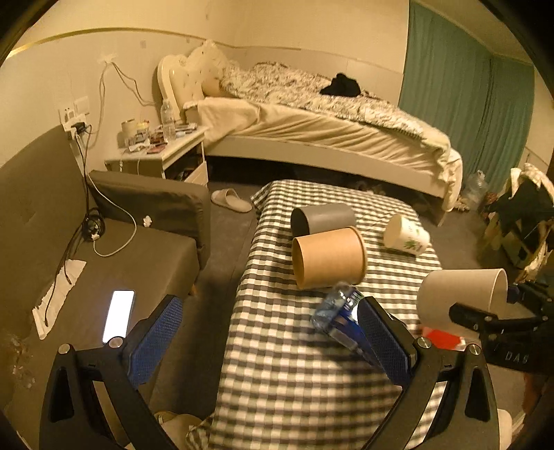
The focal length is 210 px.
Depth-wise, of the spot at pixel x=152, y=245 and the spot at pixel x=279, y=116, the nearer is the spot at pixel x=152, y=245.
The segment joining the spot at pixel x=110, y=277 and the spot at pixel x=390, y=165 has a length of 145 centimetres.
The straight-line distance between the spot at pixel x=152, y=245 and the spot at pixel x=295, y=126 is 96 centimetres.
In camera coordinates, the spot at pixel x=421, y=228 has a depth of 33 centimetres.
